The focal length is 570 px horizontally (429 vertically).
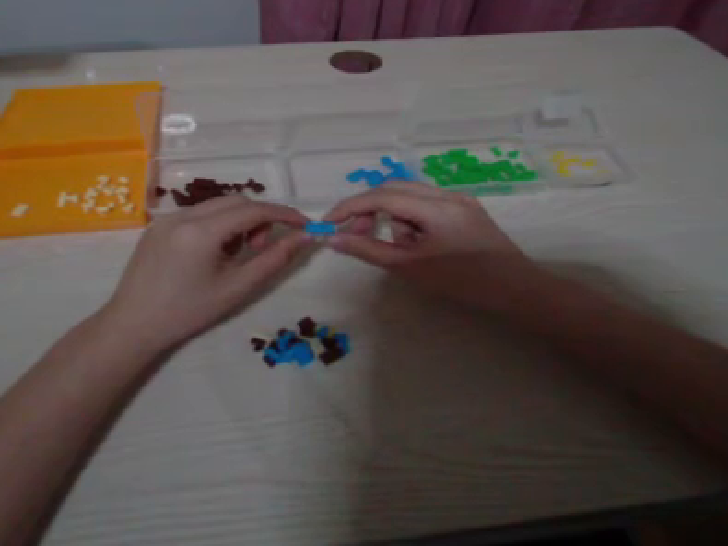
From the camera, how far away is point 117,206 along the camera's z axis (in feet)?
1.273

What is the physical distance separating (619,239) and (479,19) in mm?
528

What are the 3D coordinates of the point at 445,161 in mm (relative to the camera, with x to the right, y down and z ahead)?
(64, -111, 437)

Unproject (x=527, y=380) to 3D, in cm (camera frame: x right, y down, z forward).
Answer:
(7.9, 6.5, 33.6)

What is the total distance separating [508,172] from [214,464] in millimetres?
305

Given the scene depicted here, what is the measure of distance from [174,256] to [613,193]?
0.325m

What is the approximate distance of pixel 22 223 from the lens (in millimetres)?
372

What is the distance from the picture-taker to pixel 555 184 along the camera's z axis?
17.22 inches

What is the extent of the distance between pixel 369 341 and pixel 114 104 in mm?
327

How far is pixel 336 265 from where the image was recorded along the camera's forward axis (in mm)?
372

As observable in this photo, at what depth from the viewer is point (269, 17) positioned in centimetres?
66.8

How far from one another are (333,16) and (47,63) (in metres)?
0.363

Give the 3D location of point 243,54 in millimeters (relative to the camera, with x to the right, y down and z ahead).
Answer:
(-122, -287, 519)

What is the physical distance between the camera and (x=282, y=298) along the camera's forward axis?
36.0 cm

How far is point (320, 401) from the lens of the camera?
1.090ft

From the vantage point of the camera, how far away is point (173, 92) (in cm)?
46.3

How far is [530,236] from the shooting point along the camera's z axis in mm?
408
